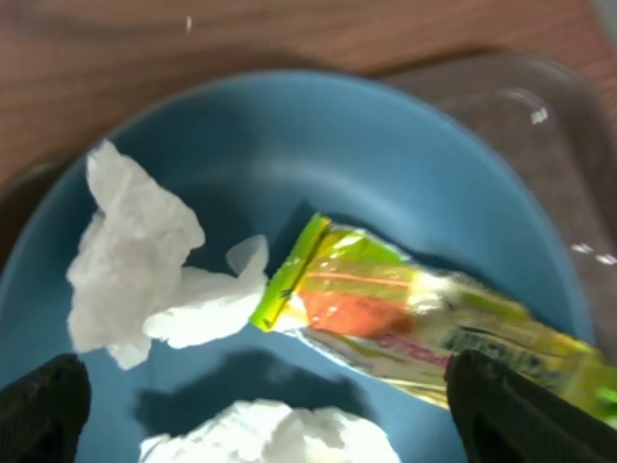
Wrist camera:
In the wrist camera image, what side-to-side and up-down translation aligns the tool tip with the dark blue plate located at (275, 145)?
0.5 cm to the right / 1.8 cm up

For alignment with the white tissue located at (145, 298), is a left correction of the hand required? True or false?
true

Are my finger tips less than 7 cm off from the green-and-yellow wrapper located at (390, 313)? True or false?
false

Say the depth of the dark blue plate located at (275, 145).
approximately 18.8 cm

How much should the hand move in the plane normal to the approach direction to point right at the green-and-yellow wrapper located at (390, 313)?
5.1 cm to the right / 4.1 cm down

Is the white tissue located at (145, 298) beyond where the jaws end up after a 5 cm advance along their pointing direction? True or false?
false

